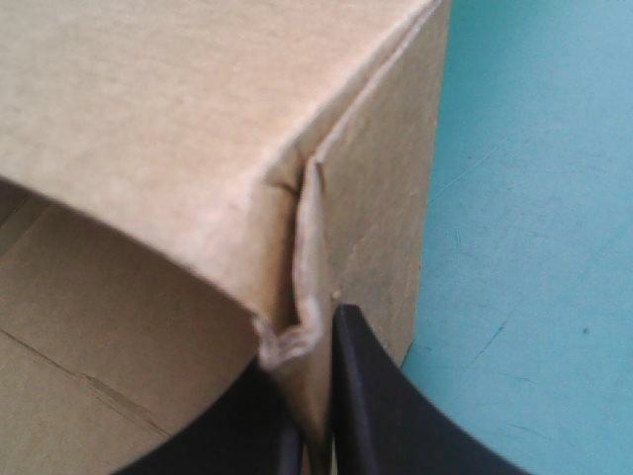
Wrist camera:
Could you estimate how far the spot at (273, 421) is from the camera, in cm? 7.2
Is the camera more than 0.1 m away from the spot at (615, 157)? Yes
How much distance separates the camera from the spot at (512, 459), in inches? 8.1
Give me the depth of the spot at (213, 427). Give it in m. 0.070
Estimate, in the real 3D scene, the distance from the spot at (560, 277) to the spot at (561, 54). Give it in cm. 15.4
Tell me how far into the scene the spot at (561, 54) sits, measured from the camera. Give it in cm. 31.3
